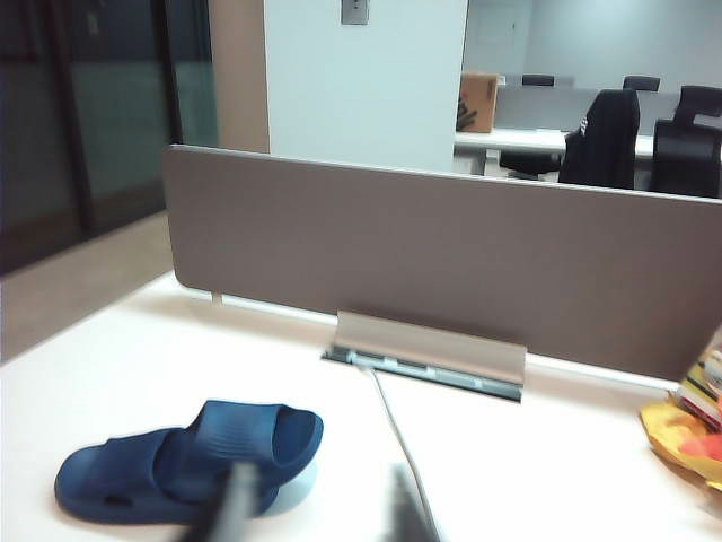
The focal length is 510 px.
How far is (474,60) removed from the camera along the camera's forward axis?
19.256 ft

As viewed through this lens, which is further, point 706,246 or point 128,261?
point 128,261

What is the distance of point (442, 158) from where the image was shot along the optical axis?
2721 millimetres

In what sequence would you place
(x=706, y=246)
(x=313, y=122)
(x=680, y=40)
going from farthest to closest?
(x=680, y=40) > (x=313, y=122) > (x=706, y=246)

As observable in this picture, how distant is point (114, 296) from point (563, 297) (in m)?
2.60

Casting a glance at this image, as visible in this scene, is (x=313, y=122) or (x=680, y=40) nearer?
(x=313, y=122)

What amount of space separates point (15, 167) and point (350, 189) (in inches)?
116.93

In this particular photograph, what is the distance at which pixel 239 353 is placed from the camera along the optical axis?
38.59 inches

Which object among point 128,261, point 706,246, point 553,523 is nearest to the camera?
point 553,523

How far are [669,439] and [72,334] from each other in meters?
1.07

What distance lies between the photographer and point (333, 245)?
3.330ft

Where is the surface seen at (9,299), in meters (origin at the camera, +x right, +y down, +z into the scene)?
(-1.900, 0.161, 2.732)

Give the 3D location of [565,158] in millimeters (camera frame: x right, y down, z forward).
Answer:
(1160, -648, 3014)

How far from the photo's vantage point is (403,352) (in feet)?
3.29

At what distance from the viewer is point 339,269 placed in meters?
1.03

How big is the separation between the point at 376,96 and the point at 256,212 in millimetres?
1631

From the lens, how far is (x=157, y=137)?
13.582ft

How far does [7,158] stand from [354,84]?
212.1 cm

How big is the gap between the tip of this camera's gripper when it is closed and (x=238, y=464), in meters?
0.56

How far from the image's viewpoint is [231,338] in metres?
1.03

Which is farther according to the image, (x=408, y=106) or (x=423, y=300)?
(x=408, y=106)

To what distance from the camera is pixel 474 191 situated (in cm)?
88.1

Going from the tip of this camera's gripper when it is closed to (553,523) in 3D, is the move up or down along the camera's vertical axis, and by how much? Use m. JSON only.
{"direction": "down", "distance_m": 0.278}

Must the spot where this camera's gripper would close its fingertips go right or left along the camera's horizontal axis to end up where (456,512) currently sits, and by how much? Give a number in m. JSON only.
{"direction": "right", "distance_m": 0.121}

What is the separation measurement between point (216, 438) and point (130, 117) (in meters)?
3.84

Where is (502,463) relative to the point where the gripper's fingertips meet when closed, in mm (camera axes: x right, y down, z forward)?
(201, 239, 639)

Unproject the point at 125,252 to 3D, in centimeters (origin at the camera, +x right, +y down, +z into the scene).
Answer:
(-160.8, -11.3, 342.8)
